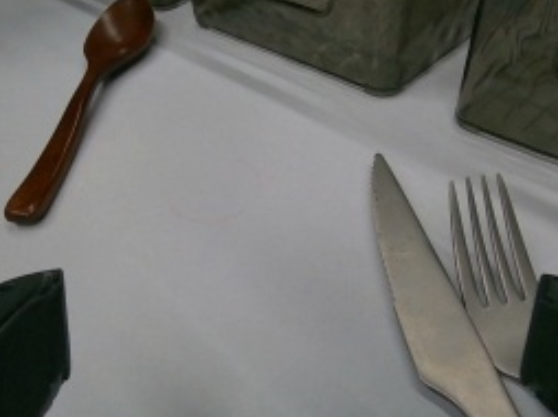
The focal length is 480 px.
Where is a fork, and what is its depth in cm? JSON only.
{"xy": [499, 286], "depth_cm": 15.1}
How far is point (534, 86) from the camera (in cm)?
17.1
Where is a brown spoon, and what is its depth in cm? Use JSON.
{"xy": [121, 31], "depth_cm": 27.3}
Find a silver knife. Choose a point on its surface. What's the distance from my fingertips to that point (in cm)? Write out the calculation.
Where the fingertips would meet: at (283, 277), depth ≈ 11.2 cm
Silver knife: at (458, 374), depth ≈ 13.2 cm
Ahead = object depth − fingertip depth = 13.2 − 11.2 = 2.0 cm
Right of the fingertips ≈ 5.0 cm
Down from the fingertips ≈ 2.8 cm
Distance = √(ahead² + right² + down²) = √(2.0² + 5.0² + 2.8²) = 6.1 cm
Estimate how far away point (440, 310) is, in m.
0.145
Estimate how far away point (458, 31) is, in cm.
23.2
